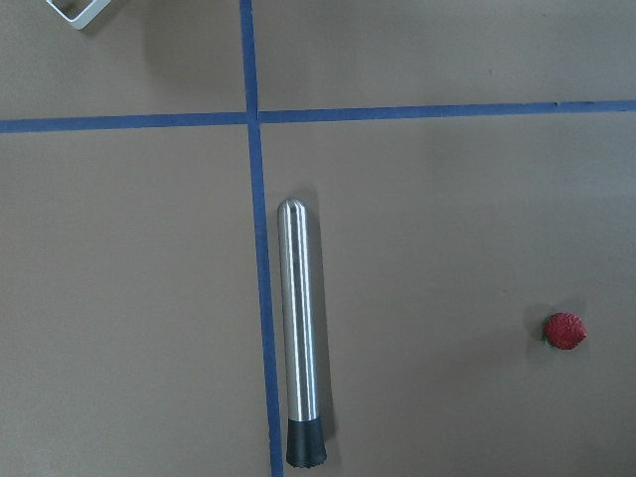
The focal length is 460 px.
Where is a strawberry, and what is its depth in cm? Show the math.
Pixel: (563, 331)
Edges: (564, 312), (564, 350)
Size in the image = 350 - 312 = 38 px
Actual size: about 3.2 cm
Depth = focal length * actual size / size in the image = 460 * 3.2 / 38 = 38.7 cm
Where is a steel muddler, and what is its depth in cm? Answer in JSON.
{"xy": [299, 333], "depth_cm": 36.5}
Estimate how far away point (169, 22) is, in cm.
36.6
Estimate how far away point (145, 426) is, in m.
0.37
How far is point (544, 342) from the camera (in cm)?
40.9
